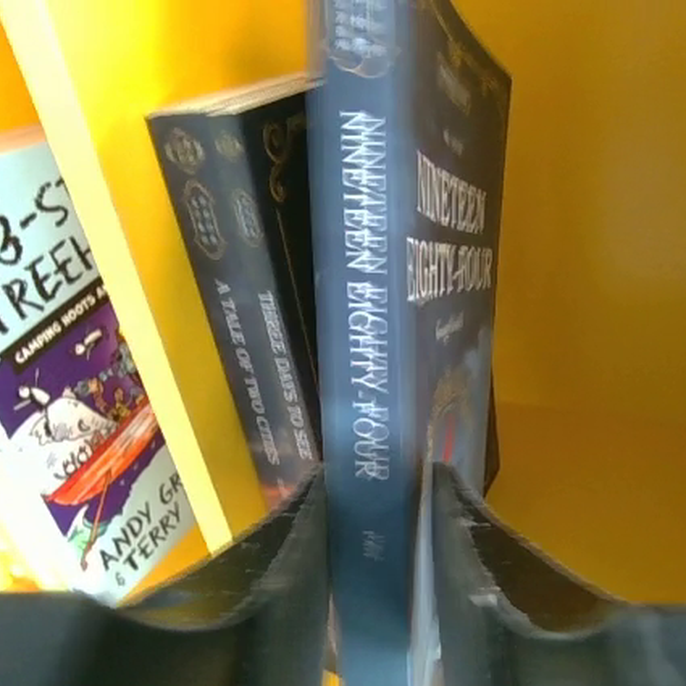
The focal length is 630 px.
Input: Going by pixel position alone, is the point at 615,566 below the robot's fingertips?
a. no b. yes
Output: b.
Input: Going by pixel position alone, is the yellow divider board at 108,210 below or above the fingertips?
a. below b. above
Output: b.
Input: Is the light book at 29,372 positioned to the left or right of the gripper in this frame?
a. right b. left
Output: b.
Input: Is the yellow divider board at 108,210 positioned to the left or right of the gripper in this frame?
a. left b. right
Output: a.
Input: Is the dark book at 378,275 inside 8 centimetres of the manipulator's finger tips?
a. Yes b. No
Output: a.
